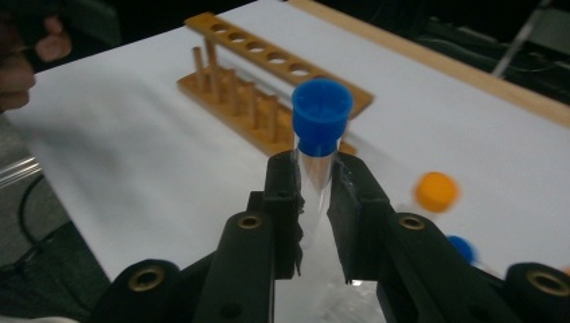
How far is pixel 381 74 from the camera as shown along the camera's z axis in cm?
44.5

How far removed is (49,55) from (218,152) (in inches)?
6.49

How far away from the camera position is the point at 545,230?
279 millimetres

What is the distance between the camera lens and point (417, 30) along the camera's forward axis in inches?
65.28

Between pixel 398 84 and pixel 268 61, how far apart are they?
0.23m

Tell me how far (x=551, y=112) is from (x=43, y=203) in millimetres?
1390

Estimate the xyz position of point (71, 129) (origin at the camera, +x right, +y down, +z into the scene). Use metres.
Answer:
(-0.247, -0.036, 0.337)

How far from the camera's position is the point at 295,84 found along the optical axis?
0.28 meters

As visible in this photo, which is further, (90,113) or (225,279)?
(90,113)

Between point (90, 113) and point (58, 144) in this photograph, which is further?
point (90, 113)

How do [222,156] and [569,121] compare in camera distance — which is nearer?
[222,156]

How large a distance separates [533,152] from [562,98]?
1.64 metres

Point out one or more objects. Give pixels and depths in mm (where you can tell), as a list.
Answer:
- orange cap (436,190): 153 mm
- blue cap (460,246)

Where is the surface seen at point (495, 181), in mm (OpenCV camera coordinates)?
(231, 22, 317)

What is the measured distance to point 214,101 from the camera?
0.36 meters

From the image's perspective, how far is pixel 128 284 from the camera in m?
0.06

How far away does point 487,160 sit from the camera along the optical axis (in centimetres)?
33.7

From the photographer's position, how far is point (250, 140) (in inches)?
13.03
